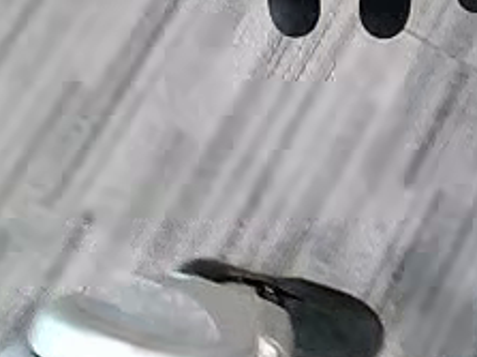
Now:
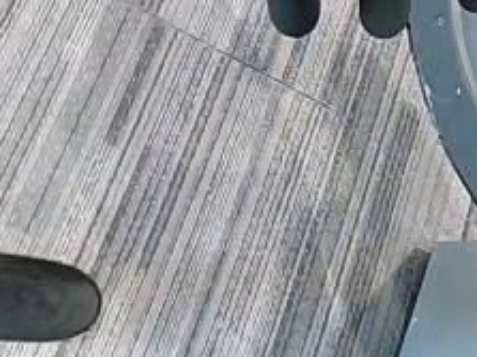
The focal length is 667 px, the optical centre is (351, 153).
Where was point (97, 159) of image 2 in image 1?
[392, 199]
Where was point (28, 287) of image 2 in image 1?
[326, 316]
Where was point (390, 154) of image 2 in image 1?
out of view
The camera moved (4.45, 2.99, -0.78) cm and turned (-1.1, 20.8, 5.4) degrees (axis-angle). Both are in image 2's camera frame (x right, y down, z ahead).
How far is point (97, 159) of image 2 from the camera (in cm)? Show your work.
Same point in image 1: (392, 199)
Lens distortion: small
Without the rotation = (392, 199) rotated by (1.1, -20.8, -5.4) degrees = (148, 195)
Parallax in x = 148 - 97 = 51 px
Pixels from centre = 148 - 351 = -203 px
Depth = (focal length × move right - pixels from centre × move ahead) / parallax = (667 × 4.45 - (-203) × (-0.78)) / 51 = (2968.15 - 158.34) / 51 = 2809.81 / 51 = 55.1 cm
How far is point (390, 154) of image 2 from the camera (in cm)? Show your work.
Same point in image 1: out of view, so can't triangulate
Depth ≈ 70.2 cm
